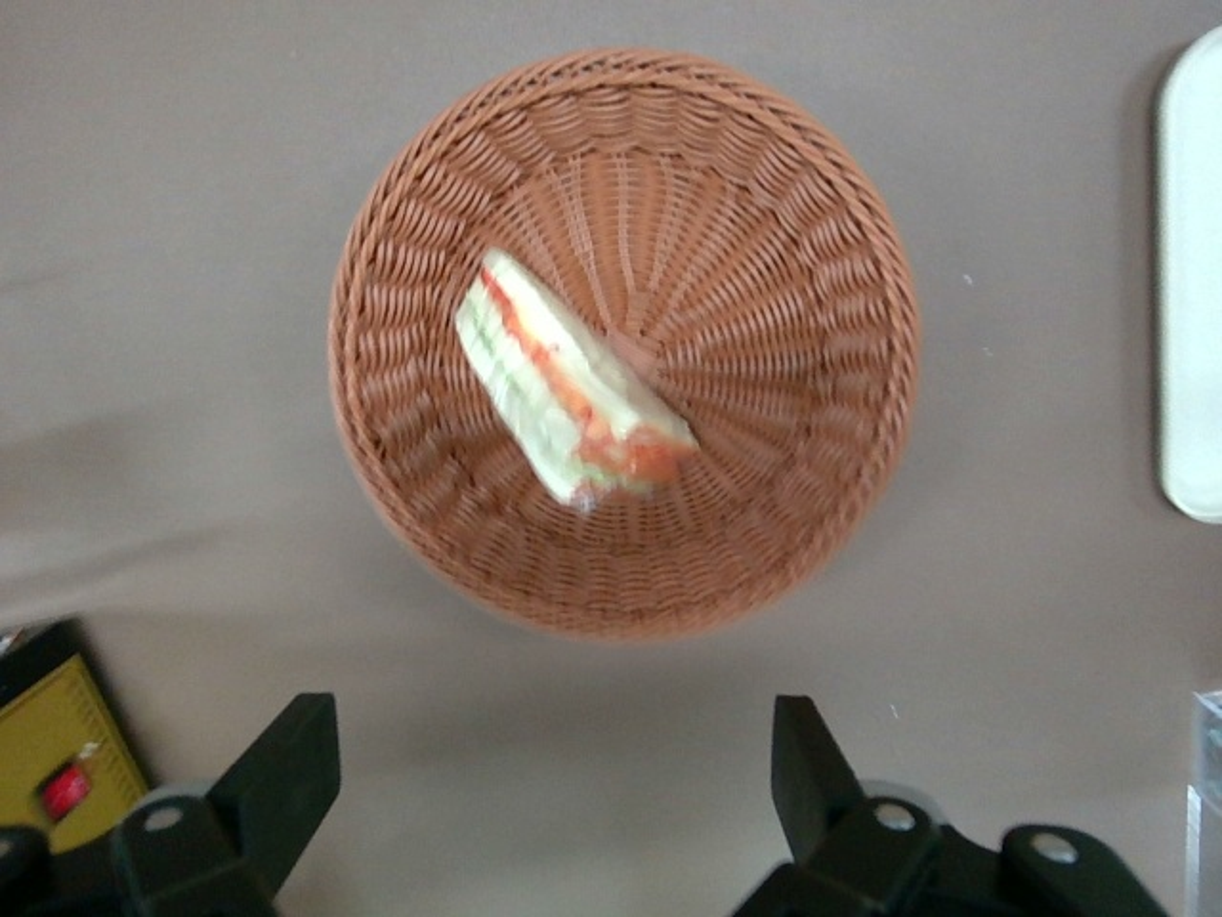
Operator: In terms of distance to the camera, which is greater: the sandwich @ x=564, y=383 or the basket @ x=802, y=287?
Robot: the basket
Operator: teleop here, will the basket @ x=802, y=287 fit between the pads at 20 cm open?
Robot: no
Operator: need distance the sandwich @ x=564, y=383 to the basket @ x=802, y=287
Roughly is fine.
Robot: 6 in
